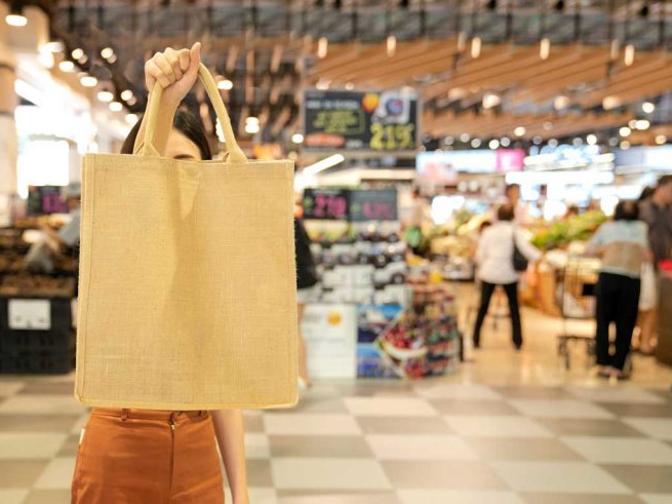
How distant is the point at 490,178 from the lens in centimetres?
2754

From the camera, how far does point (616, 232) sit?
266 inches

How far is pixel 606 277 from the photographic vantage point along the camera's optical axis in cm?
682

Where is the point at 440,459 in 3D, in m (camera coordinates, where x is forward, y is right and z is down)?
(4.49, 0.63, 1.26)

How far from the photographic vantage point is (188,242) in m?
1.18

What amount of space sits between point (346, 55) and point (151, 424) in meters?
12.2

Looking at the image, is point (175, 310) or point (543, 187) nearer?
point (175, 310)

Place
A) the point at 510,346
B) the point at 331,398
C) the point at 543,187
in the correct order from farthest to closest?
the point at 543,187 → the point at 510,346 → the point at 331,398

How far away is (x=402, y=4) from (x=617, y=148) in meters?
17.3

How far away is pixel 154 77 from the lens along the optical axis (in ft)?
4.09

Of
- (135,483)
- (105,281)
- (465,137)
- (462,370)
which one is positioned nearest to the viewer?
(105,281)

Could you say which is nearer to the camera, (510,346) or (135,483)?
(135,483)

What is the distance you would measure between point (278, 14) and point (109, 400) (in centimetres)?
1220

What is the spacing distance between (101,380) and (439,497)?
3.09 metres

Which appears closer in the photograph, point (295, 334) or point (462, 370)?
point (295, 334)

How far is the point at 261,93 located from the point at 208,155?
2100 cm

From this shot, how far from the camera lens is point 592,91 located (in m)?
16.4

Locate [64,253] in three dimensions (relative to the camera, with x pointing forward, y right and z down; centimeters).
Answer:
(710, -265, 1)

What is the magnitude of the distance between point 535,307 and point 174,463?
38.1ft

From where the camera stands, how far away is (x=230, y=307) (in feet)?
3.87

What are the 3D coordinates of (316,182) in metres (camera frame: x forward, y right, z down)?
(15.93, -0.42, -1.51)

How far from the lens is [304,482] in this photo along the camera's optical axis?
401cm

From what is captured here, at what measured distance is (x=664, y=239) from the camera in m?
8.26
